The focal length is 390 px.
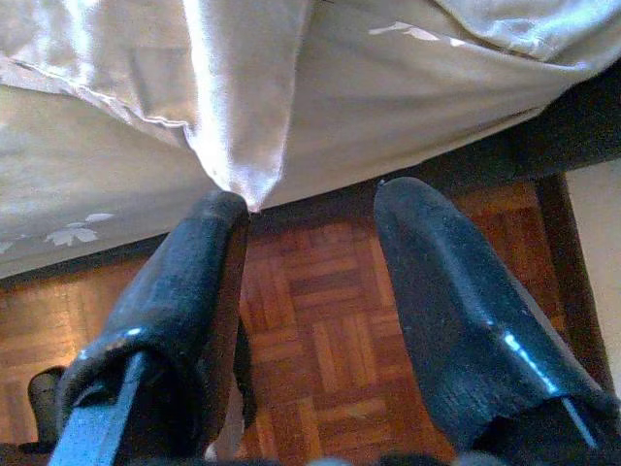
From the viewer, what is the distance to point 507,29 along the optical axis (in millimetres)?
236

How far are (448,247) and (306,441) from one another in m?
0.731

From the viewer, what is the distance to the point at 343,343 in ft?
2.283

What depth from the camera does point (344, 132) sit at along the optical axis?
10.67 inches

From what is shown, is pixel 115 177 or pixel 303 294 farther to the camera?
pixel 303 294

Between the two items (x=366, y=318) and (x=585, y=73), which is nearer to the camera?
(x=585, y=73)

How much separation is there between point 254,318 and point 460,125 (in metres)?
0.514

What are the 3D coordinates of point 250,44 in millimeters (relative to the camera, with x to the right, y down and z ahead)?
(-22, -69, 144)

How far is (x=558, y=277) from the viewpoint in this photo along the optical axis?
28.86 inches

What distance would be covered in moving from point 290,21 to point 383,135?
14.9 centimetres

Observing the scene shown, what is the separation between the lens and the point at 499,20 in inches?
9.28

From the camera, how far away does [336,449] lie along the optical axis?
69.0 centimetres

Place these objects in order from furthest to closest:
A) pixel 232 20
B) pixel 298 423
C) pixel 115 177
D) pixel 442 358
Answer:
1. pixel 298 423
2. pixel 115 177
3. pixel 232 20
4. pixel 442 358

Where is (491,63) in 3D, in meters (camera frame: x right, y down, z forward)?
(0.114, -0.104, 0.243)

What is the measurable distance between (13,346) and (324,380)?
53.8 cm

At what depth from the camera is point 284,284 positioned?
2.291ft

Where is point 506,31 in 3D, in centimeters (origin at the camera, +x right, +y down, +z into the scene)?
(11.9, -12.0, 23.6)

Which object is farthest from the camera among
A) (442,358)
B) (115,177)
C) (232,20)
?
(115,177)

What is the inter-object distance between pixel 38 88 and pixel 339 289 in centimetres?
55.7

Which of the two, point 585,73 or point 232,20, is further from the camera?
point 585,73

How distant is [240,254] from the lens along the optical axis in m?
0.085

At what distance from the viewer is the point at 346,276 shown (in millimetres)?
700

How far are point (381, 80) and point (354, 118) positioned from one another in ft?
0.103
